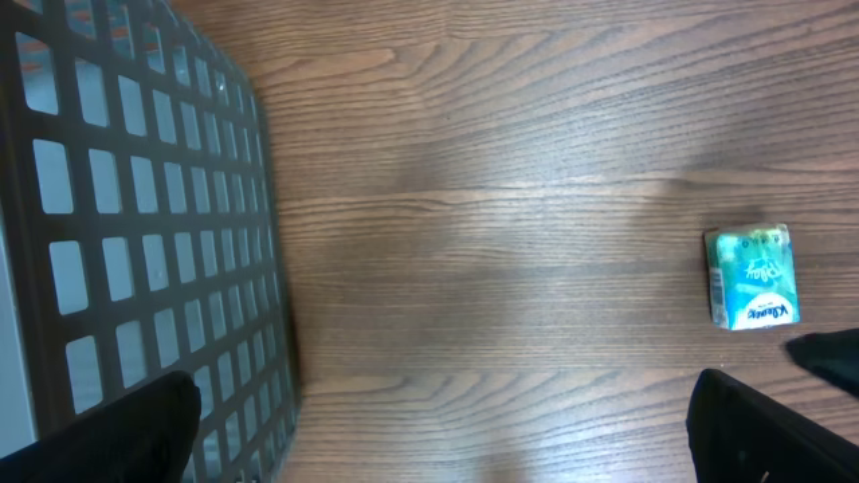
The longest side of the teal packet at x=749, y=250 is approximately 7.8 cm.
